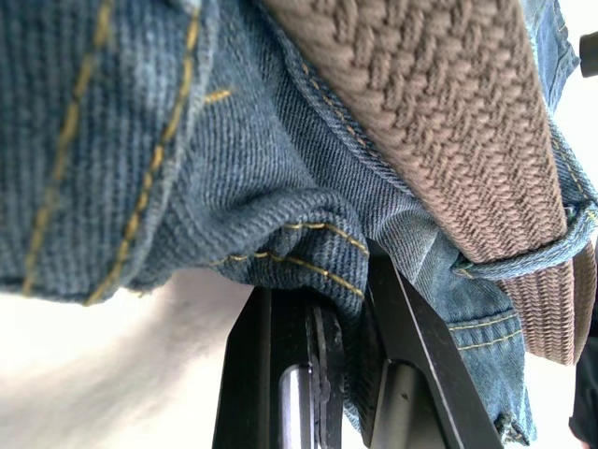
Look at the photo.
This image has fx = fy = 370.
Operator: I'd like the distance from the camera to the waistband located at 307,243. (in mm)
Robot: 64 mm
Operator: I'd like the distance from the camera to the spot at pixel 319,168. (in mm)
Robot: 85 mm
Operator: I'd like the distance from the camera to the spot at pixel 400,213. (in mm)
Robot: 97 mm
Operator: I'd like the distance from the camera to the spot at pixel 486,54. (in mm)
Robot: 60 mm
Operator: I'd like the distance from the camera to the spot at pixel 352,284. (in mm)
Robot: 64 mm
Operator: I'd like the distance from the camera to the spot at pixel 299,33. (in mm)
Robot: 58 mm
